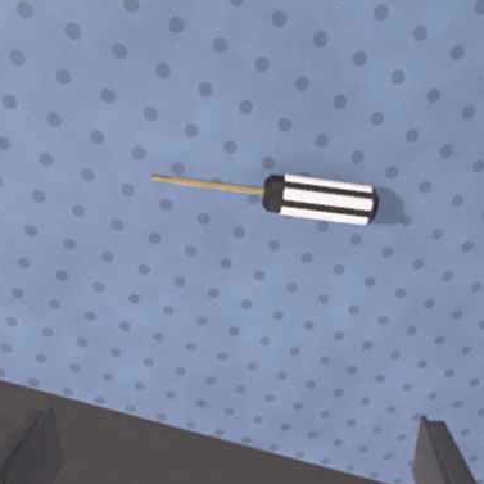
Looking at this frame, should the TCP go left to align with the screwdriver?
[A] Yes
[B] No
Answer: [B]
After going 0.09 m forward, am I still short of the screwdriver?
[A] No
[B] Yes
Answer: [B]
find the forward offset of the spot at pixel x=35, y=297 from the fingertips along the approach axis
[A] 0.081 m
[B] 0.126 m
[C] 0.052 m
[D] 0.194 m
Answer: [D]
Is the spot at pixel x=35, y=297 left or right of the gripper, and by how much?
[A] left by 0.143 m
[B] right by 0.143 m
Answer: [A]
